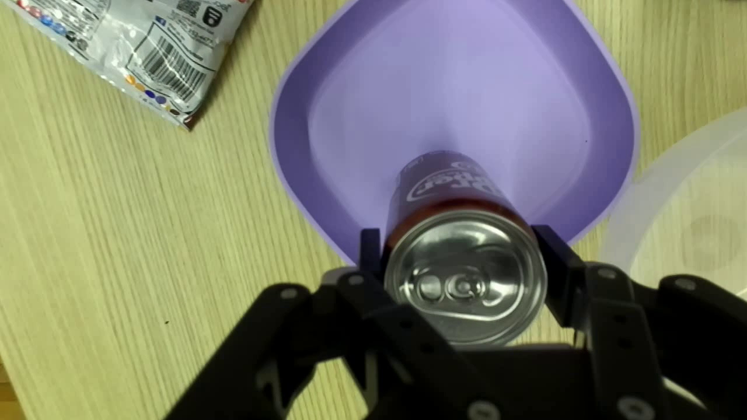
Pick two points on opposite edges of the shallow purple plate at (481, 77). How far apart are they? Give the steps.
Real size ≈ 20.0 cm
Opposite edges: (270, 138), (634, 105)
Size in the image = sqrt((634 - 270)^2 + (138 - 105)^2) = 365 px
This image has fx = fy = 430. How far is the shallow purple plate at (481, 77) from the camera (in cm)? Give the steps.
Distance from the camera = focal length * real size / size in the image = 430 * 20.0 / 365 = 23.6 cm
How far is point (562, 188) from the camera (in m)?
0.269
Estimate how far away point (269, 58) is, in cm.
26.1
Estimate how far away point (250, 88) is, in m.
0.266
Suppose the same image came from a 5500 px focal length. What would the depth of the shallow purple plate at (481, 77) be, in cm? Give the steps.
Distance from the camera = focal length * real size / size in the image = 5500 * 20.0 / 365 = 301.4 cm
